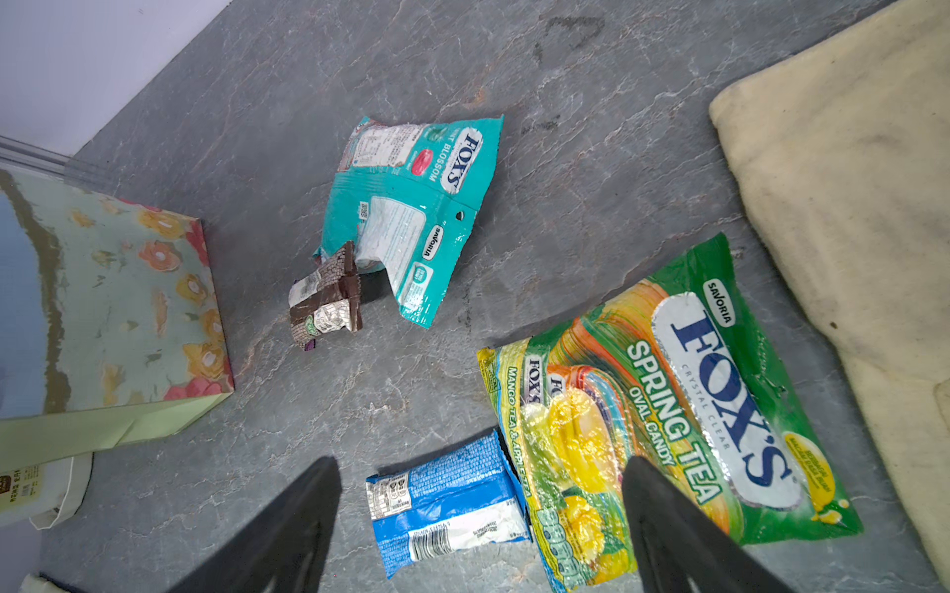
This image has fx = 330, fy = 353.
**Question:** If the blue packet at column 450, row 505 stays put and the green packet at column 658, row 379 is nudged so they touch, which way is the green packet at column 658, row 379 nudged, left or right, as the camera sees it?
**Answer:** Left.

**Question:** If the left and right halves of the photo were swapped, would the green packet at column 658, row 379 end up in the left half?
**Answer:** Yes.

